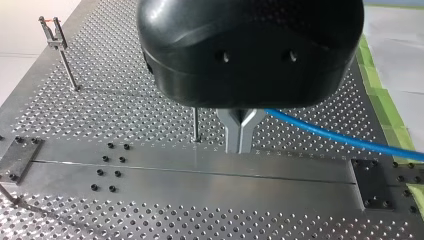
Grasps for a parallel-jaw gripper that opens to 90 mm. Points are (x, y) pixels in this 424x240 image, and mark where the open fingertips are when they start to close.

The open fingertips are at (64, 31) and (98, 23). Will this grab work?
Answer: No

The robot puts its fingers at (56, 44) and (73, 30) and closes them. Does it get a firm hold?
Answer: No

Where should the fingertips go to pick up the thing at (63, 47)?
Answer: [[30, 29], [71, 35]]

